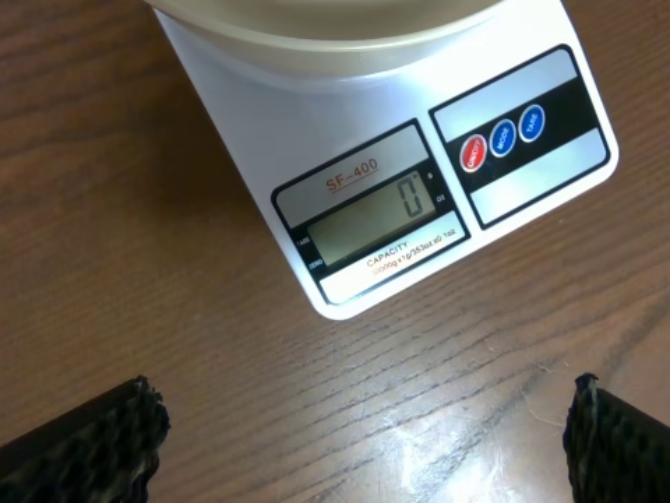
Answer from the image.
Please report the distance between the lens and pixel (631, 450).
7.6 cm
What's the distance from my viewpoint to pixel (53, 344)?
20.5 cm
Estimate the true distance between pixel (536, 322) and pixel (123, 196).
19.7 cm
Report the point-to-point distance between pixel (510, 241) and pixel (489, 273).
1.8 cm
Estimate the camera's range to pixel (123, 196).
20.5 cm
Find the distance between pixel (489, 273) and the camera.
20.8 cm
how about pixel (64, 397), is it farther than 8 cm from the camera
yes
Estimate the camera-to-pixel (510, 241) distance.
20.8 cm
